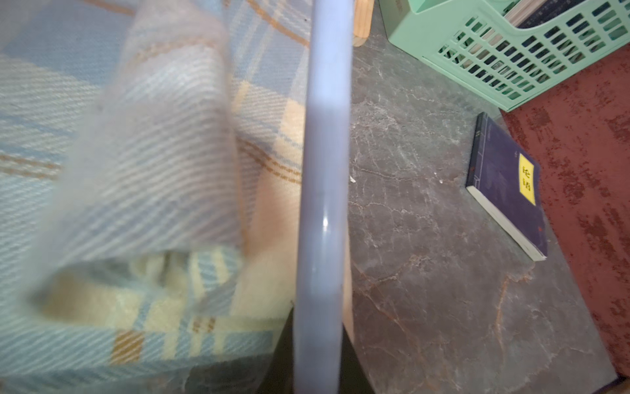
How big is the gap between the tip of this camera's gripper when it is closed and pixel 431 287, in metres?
0.142

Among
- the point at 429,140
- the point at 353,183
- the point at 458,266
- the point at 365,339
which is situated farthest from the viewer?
the point at 429,140

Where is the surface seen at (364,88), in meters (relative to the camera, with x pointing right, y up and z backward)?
(0.060, 0.111, -0.250)

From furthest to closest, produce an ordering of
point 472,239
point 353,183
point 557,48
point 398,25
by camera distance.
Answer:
point 557,48, point 398,25, point 472,239, point 353,183

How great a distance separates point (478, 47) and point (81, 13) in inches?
17.60

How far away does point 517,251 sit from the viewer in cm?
27.7

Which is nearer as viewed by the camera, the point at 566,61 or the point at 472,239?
the point at 472,239

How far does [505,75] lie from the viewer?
376 millimetres

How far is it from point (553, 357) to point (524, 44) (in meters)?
0.387

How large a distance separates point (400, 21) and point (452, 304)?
327 millimetres

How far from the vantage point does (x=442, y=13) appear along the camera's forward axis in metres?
0.288

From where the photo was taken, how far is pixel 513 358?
0.204 m

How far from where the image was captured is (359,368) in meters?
0.062

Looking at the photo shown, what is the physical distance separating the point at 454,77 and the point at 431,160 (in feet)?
0.696

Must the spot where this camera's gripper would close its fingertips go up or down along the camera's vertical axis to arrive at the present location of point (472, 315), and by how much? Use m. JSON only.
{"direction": "down", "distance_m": 0.053}

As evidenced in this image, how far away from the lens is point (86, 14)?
4.55 inches

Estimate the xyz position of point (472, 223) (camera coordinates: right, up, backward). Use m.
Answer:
(0.184, -0.033, -0.253)

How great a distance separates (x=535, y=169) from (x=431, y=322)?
1.189 ft

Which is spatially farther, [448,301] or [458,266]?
[458,266]

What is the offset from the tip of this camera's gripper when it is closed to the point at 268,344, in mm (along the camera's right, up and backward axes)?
(-21, -17, -11)

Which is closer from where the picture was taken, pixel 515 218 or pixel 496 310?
pixel 496 310

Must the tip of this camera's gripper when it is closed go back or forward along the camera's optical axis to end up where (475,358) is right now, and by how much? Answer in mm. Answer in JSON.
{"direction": "forward", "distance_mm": 89}

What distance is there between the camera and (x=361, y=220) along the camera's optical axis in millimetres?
180

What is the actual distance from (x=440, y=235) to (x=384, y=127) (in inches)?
4.65

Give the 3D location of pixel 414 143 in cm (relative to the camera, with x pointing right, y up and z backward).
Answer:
(12.0, 5.4, -25.8)

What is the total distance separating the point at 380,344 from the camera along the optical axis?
15.0 centimetres

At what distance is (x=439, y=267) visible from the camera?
0.666 ft
